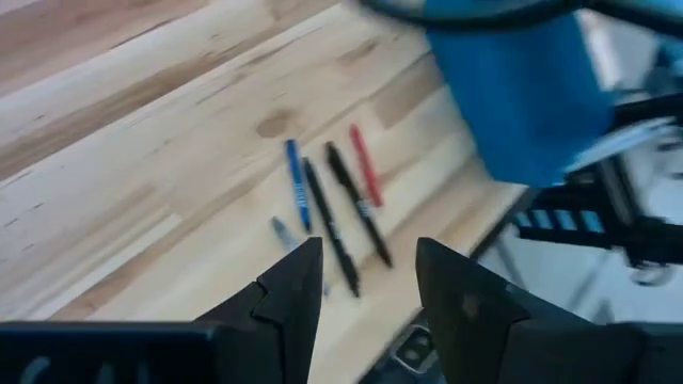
distance camera to the red pen near (356, 138) (m): 0.347
the grey pen near (279, 228) forward separation from fingertips along the gripper's pointing direction (m): 0.184
